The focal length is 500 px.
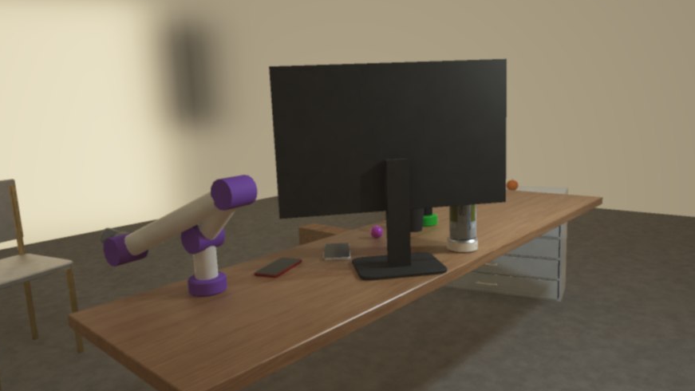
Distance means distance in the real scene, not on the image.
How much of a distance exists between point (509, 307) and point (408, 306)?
0.557 meters

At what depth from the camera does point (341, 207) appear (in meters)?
1.239

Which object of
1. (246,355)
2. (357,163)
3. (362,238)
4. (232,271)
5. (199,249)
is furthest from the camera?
(362,238)

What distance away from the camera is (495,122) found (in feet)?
4.141

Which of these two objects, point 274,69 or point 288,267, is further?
point 288,267

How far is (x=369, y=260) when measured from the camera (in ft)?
4.343

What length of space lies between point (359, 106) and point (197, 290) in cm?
57.1

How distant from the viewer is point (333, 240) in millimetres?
1587

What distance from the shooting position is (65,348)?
2.523m

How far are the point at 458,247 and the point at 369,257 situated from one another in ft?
0.823

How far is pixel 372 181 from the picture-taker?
48.82 inches

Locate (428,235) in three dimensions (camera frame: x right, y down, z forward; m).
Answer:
(0.256, 0.128, 1.592)

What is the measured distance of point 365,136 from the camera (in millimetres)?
1220

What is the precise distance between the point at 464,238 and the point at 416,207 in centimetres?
20.7

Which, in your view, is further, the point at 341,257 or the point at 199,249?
the point at 341,257

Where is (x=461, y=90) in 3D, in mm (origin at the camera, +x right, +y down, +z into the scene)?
(282, -259, 1236)

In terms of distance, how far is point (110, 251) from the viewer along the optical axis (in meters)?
1.144
